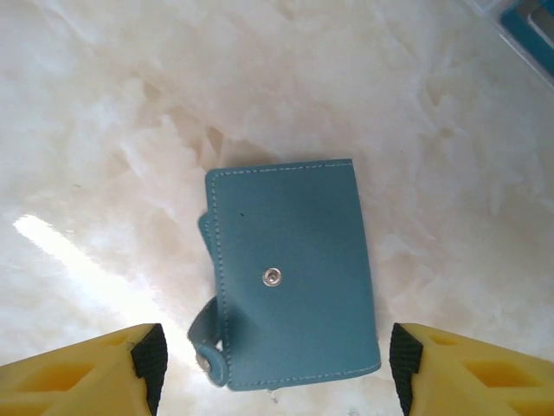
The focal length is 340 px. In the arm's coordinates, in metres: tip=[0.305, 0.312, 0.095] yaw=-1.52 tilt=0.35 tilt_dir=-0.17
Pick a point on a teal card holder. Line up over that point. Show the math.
Teal card holder: at (291, 294)
Spot straight below the gripper: (266, 273)
Gap right in the image ≈ 0.011 m
Gap up in the image ≈ -0.011 m
Image right, in the arm's axes = (cos(yaw), sin(yaw)) = (cos(-1.52), sin(-1.52)) = (0.051, -0.999)
Image up, in the arm's axes = (-sin(yaw), cos(yaw)) = (0.999, 0.051)
Move = gap right × image right + gap up × image up = 0.011 × (0.051, -0.999) + (-0.011) × (0.999, 0.051) = (-0.010, -0.012) m
Target = tip + move = (0.305, 0.312) + (-0.010, -0.012) = (0.295, 0.300) m
Length of the move = √((-0.010)² + (-0.012)²) = 0.016 m
Already lined up (within 0.02 m)? 0.016 < 0.02, so yes
